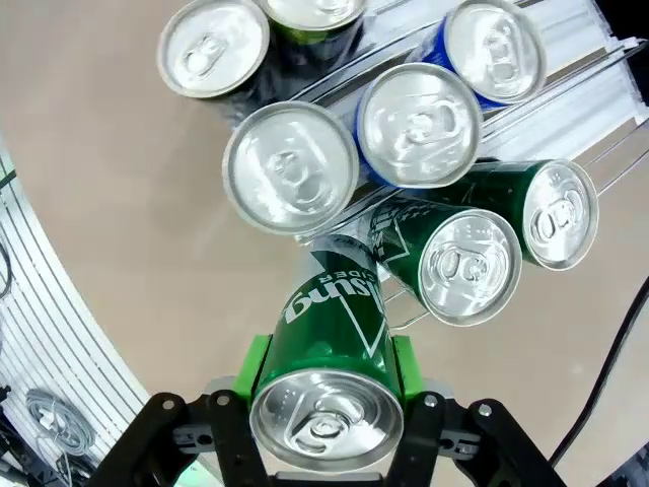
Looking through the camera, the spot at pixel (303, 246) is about 11.4 inches away.
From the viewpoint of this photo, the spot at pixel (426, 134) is 5.3 inches away.
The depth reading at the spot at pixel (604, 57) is 9.5 inches.
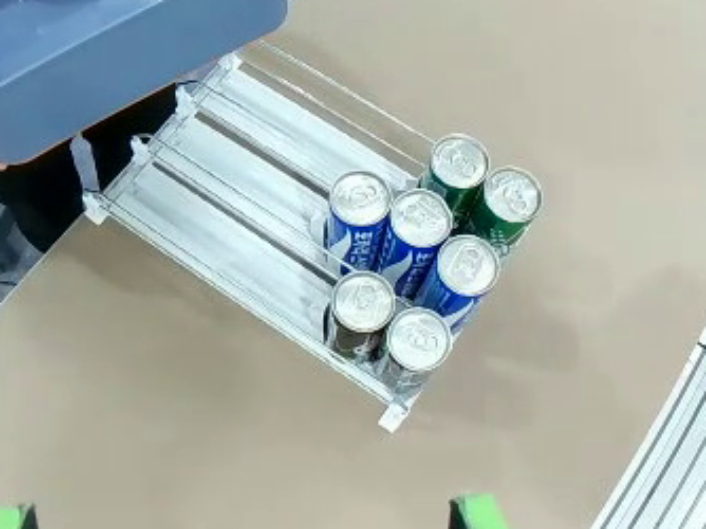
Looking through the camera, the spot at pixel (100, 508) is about 25.6 inches away.
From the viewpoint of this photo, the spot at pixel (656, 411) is 28.5 inches away.
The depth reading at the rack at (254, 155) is 30.7 inches.
